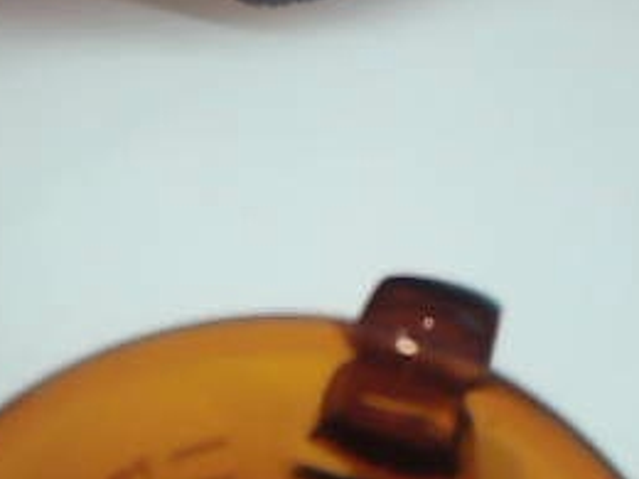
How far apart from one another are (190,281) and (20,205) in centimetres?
3.1

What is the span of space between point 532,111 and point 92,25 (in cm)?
7.9

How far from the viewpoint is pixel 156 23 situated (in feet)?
0.663

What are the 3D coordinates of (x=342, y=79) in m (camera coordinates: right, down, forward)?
(0.004, -0.028, 0.194)

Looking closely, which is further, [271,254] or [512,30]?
[512,30]

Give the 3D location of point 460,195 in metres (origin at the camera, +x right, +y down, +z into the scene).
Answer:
(0.023, -0.007, 0.177)

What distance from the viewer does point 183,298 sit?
0.164 m

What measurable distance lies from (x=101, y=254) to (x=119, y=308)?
1.1 cm

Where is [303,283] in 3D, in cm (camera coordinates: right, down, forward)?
(-0.2, 0.7, 16.6)

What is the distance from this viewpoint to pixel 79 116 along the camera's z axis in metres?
0.188

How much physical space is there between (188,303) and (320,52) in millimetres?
58

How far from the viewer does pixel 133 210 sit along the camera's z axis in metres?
0.175

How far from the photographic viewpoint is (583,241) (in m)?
0.172

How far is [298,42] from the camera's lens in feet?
0.655

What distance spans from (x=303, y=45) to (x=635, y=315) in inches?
3.01

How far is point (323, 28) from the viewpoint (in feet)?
0.664

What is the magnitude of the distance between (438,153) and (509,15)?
1.50 inches

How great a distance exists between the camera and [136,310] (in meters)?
0.162

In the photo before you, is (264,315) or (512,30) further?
(512,30)

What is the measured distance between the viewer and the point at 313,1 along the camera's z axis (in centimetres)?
20.7
